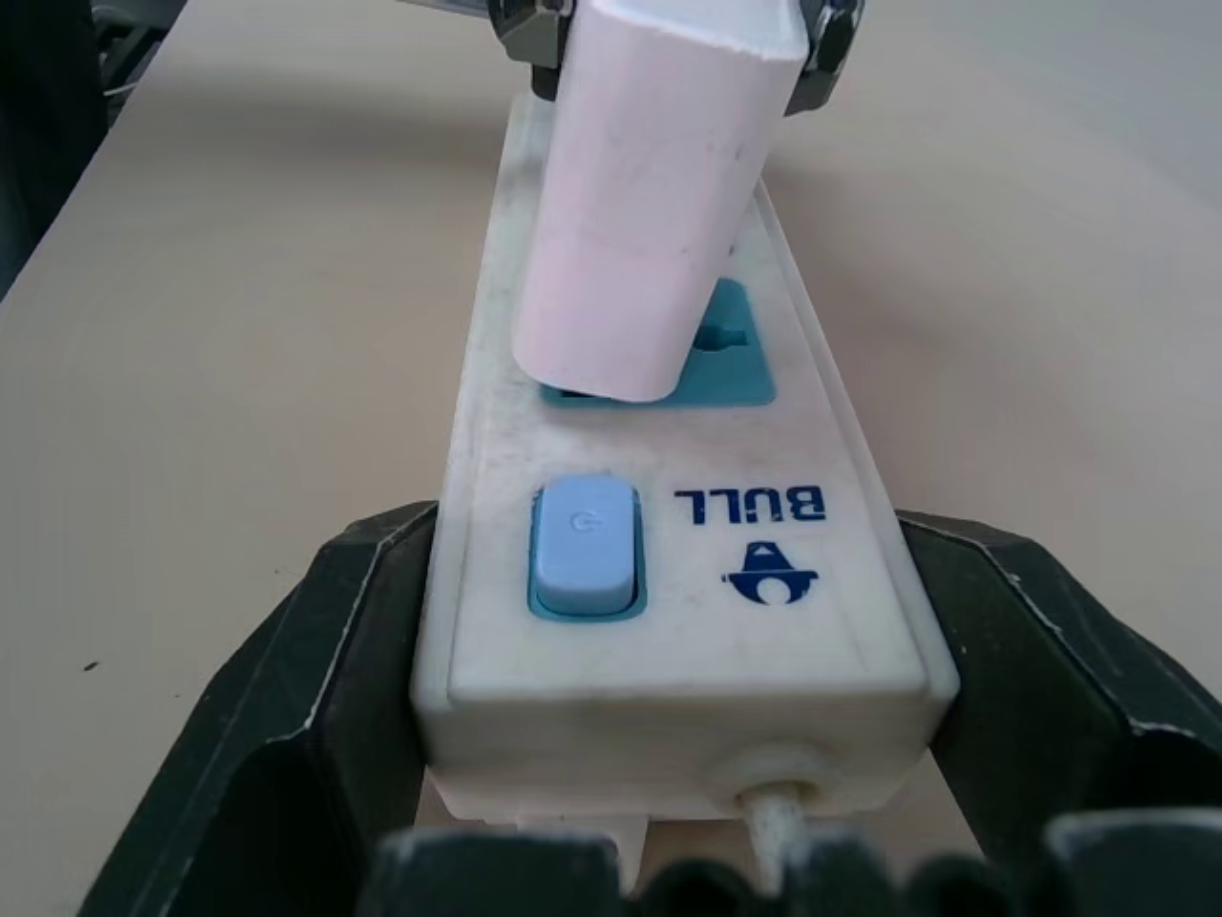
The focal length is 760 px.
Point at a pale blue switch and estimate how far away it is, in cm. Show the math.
Pixel: (579, 547)
Edges: (531, 546), (640, 546)
Size in pixels = 640 - 531 = 109 px
Physical size ~ 1.2 cm
Distance = focal length * physical size / size in pixels = 760 * 1.2 / 109 = 8.4 cm
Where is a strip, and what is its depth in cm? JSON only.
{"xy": [669, 574], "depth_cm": 8.3}
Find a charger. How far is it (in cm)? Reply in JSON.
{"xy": [650, 182], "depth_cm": 7.4}
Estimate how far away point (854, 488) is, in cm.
9.2
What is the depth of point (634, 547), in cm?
8.5
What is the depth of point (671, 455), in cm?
9.5
